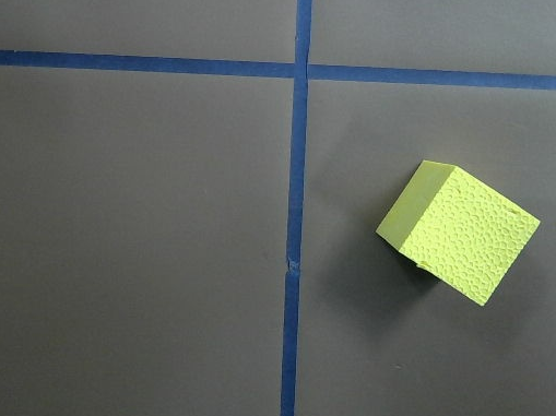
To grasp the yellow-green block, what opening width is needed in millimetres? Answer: around 79 mm
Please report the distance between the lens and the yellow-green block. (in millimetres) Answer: around 293 mm
